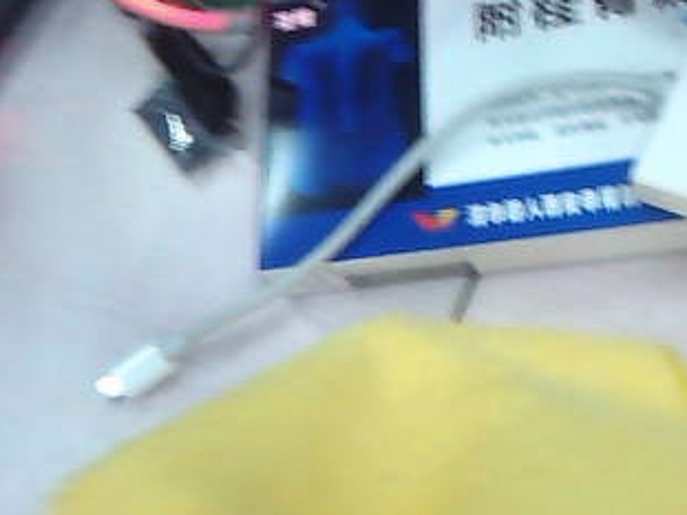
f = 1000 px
Input: Which is farther away in this picture, point (96, 58) or point (107, 385)?
Output: The more distant is point (96, 58).
Input: camera distance: point (261, 348) less than point (82, 62)? Return a boolean.
Output: true
Input: Estimate the distance between the camera and point (237, 177). No need to be exact.
Output: Looks like 35 cm.
Input: What's the camera's distance to point (409, 266)? No need to be exact.
Output: Roughly 30 cm.
